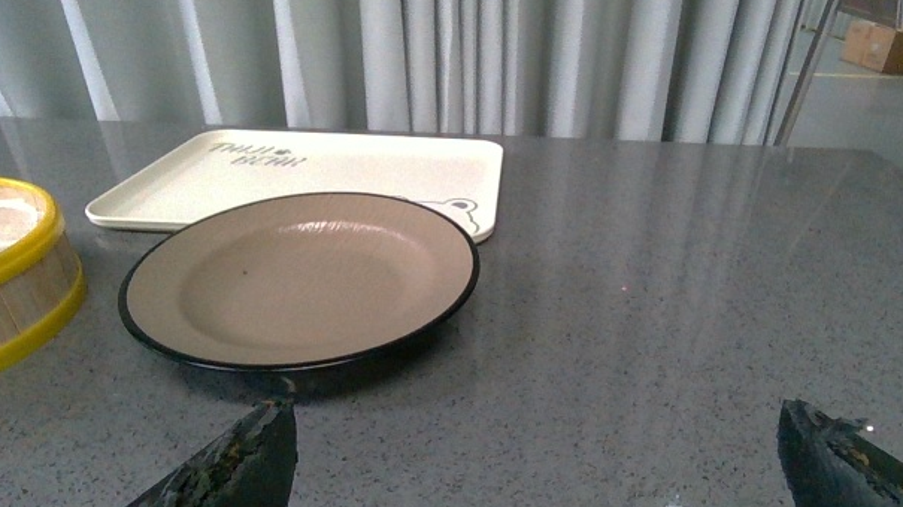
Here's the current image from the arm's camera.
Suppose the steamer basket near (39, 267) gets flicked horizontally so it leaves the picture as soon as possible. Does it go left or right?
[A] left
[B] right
[A] left
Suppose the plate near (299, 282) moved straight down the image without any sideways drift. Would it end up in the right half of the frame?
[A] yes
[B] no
[B] no
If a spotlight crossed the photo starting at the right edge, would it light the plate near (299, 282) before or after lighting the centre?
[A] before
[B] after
[B] after
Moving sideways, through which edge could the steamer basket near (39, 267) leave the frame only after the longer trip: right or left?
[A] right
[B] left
[A] right
